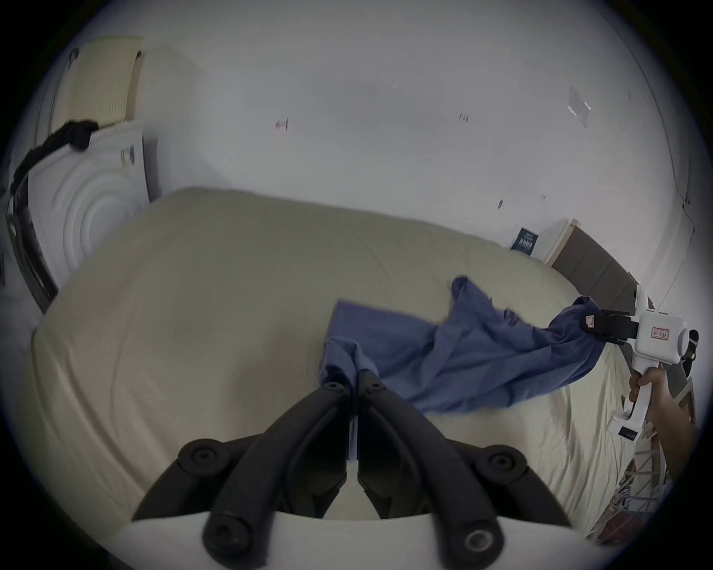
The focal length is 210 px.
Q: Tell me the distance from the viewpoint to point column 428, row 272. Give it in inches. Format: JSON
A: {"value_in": 18.7}
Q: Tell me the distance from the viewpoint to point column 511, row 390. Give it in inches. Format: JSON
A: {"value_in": 9.5}
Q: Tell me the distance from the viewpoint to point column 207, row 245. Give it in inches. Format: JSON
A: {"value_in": 14.6}
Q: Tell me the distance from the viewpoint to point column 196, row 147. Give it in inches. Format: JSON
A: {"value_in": 22.2}
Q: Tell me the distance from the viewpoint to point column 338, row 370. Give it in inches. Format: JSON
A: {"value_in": 4.4}
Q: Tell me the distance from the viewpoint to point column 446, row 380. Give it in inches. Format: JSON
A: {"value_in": 9.4}
